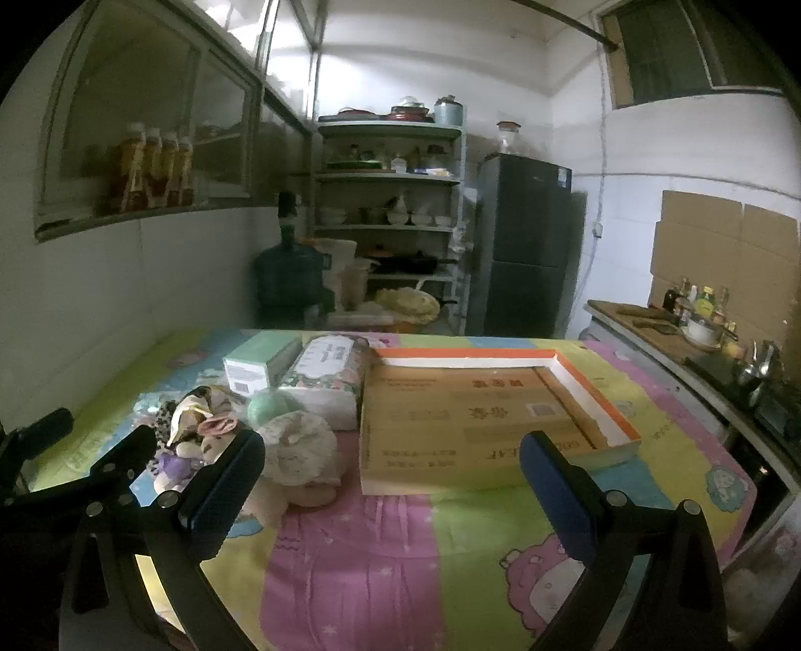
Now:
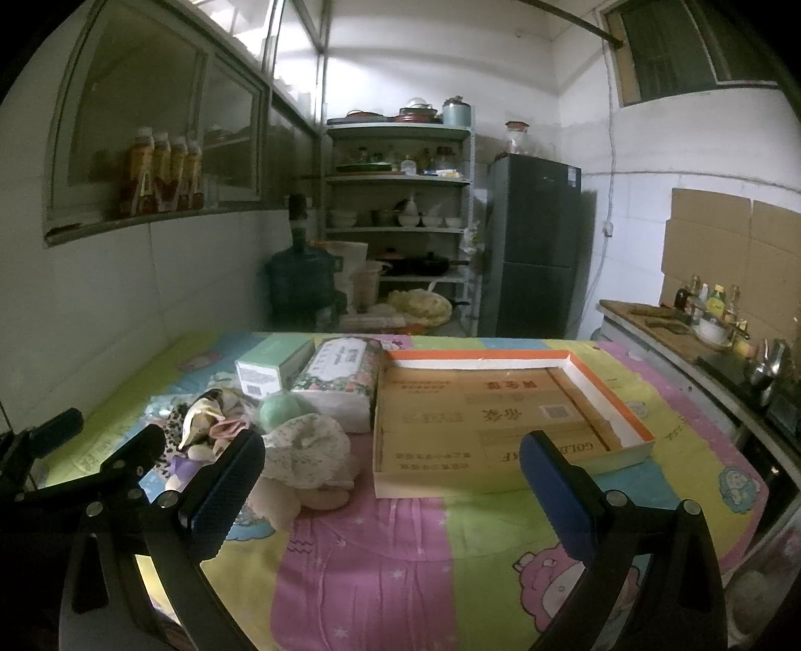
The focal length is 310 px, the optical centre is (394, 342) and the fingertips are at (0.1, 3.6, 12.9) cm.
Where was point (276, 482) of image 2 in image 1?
[264, 479]
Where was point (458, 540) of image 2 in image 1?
[444, 537]
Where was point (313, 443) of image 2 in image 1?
[300, 441]
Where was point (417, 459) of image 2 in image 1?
[403, 457]
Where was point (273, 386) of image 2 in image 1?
[260, 384]
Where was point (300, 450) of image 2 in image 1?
[287, 447]
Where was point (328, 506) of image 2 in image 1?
[315, 502]
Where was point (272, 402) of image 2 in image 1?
[260, 399]
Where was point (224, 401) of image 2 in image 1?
[211, 398]
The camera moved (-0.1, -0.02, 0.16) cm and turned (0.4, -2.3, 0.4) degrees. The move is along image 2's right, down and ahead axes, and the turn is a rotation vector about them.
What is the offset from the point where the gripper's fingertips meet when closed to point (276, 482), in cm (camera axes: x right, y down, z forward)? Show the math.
Same point in image 1: (264, 479)
Lens distortion: too large to triangulate
Depth by eye ≈ 20.6 cm
Right of the camera ≈ -9.0 cm
Down from the camera ≈ 10.7 cm
Offset = (right, down, depth) − fingertips = (-9.0, 10.7, 20.6) − (0.1, 3.6, 12.9) = (-9.1, 7.1, 7.7) cm
Between the fingers? no
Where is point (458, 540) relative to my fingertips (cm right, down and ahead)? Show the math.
Same point in image 1: (444, 537)
Lens distortion: too large to triangulate
Depth by eye ≈ 19.8 cm
Right of the camera ≈ 4.9 cm
Down from the camera ≈ 15.2 cm
Offset = (right, down, depth) − fingertips = (4.9, 15.2, 19.8) − (0.1, 3.6, 12.9) = (4.8, 11.6, 6.9) cm
Between the fingers? no
